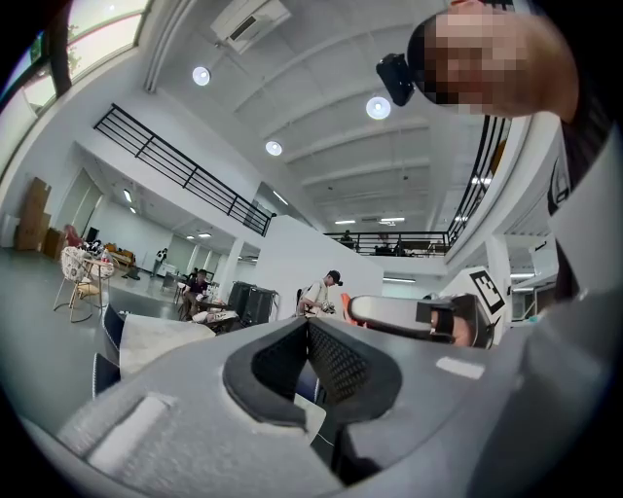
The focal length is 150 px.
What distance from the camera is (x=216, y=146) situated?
142.43 inches

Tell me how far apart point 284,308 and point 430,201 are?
680.6 cm

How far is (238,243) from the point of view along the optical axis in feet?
14.212

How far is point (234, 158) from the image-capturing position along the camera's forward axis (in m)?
4.185

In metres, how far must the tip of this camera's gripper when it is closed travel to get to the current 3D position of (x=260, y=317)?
3.632

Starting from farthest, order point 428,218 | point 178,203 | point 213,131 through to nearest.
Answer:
point 428,218 > point 213,131 > point 178,203

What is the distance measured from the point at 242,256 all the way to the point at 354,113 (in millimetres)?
8239

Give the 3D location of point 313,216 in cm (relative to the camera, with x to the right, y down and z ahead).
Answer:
(26.7, -162.7, 776.1)

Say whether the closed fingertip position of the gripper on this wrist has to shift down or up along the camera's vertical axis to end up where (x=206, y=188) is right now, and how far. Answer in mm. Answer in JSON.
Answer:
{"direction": "up", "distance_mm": 1744}

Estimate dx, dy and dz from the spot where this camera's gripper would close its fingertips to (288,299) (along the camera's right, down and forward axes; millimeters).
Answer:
(-533, 1307, 3552)

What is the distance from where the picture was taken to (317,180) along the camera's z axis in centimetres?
616.4

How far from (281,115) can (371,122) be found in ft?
9.352

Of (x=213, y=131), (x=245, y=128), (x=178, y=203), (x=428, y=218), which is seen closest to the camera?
(x=178, y=203)

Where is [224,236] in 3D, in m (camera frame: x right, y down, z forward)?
(-2.941, -0.343, 4.707)

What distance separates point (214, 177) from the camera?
3.608m

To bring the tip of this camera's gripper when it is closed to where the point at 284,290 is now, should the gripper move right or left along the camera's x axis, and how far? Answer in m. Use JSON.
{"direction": "left", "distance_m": 0.656}

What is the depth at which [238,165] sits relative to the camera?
435.1 cm

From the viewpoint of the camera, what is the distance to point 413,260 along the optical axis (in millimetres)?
3837

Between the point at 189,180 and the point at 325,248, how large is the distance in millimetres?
4093

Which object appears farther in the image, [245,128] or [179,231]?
[179,231]

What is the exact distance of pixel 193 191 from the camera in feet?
10.918

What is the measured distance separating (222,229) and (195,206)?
3.230 ft

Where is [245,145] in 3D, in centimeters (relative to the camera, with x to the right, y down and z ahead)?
(-220.4, -355.1, 431.5)

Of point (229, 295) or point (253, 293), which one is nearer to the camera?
point (253, 293)

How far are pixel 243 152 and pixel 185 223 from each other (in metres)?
3.391

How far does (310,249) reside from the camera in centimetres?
393.7

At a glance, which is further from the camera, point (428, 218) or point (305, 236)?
point (428, 218)
